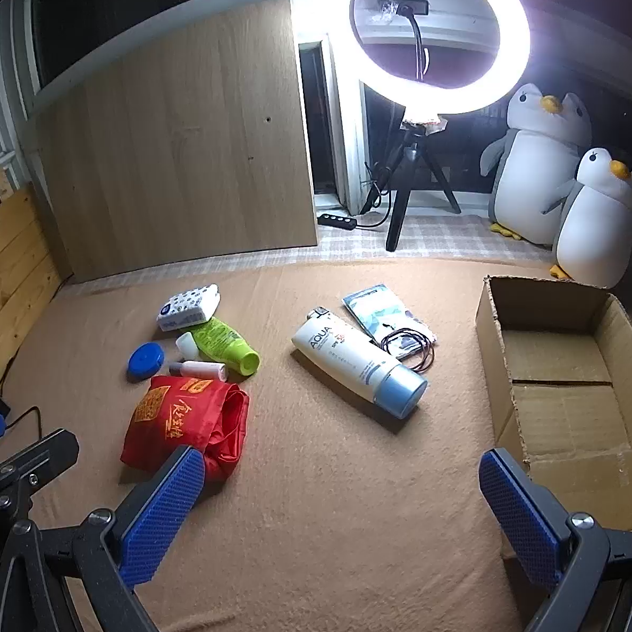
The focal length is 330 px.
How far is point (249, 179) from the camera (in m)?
0.430
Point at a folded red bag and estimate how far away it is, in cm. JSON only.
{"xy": [184, 416], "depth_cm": 25.6}
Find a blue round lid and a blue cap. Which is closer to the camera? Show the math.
Blue round lid: at (145, 360), depth ≈ 35.1 cm
Blue cap: at (399, 391), depth ≈ 27.4 cm
Comparison: 27.4 < 35.1
Closer to the camera: blue cap
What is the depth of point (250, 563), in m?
0.213
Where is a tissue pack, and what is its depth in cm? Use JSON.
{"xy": [188, 306], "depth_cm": 36.7}
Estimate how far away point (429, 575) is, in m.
0.196
